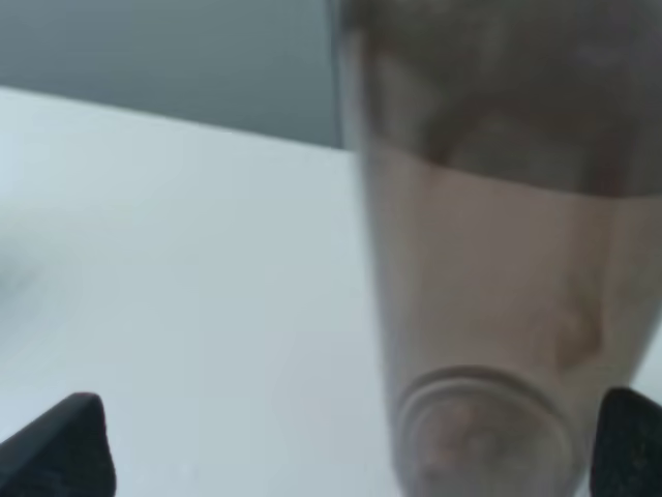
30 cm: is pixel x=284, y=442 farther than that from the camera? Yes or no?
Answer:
no
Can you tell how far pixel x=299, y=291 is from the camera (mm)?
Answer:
around 263 mm
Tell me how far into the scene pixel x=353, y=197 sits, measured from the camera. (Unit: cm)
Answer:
around 30.2 cm
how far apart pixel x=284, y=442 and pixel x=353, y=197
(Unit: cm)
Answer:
around 12.6 cm
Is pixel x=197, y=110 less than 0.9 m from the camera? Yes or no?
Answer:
yes
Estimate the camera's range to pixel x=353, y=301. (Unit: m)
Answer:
around 0.259 m
